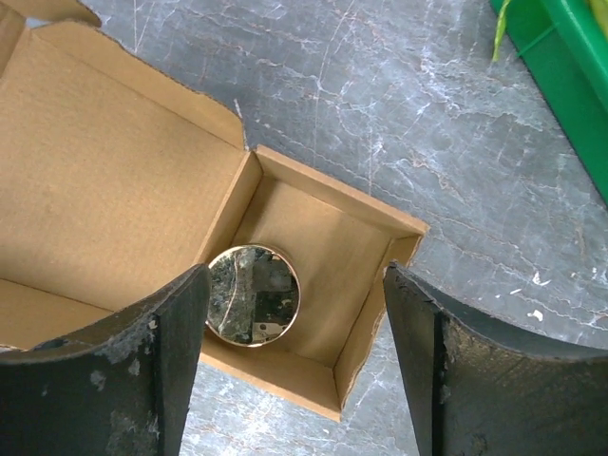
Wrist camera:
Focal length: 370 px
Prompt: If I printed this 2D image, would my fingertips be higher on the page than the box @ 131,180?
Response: no

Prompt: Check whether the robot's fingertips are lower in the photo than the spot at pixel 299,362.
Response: no

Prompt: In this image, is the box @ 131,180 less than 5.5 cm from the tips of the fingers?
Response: no

